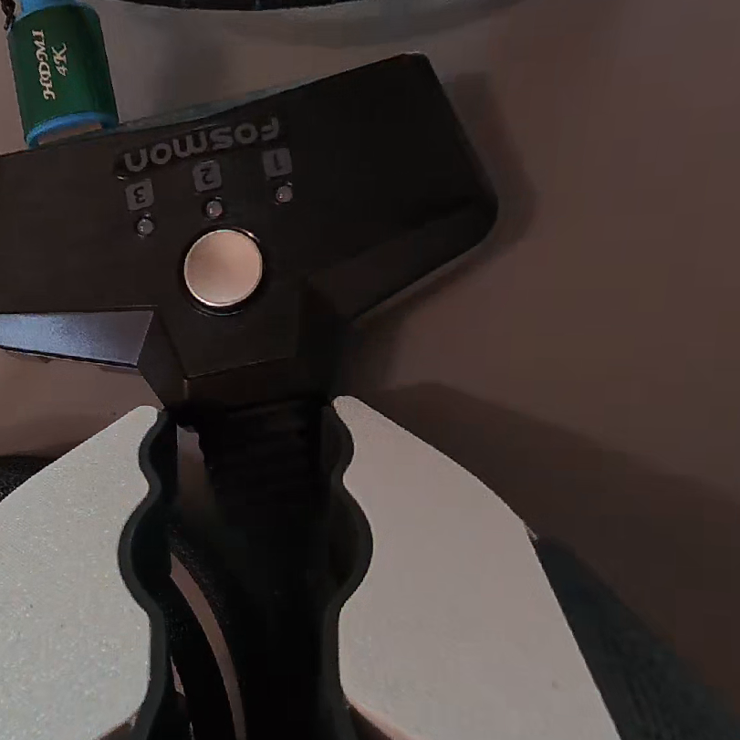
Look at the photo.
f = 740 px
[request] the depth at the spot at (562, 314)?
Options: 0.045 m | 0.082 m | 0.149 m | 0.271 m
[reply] 0.149 m
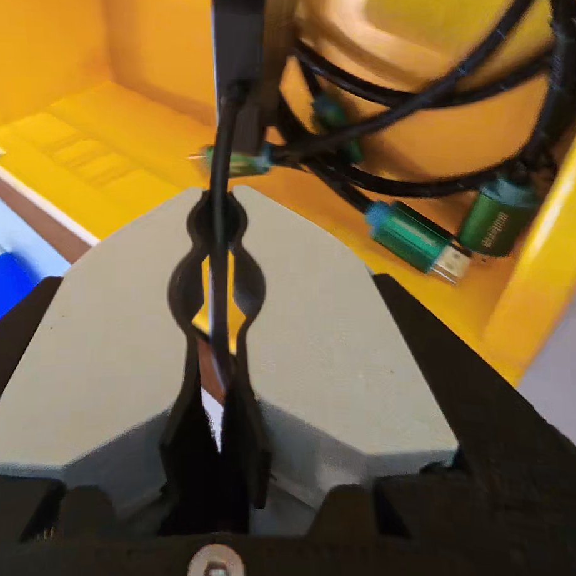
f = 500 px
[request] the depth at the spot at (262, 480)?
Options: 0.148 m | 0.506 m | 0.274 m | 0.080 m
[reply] 0.080 m
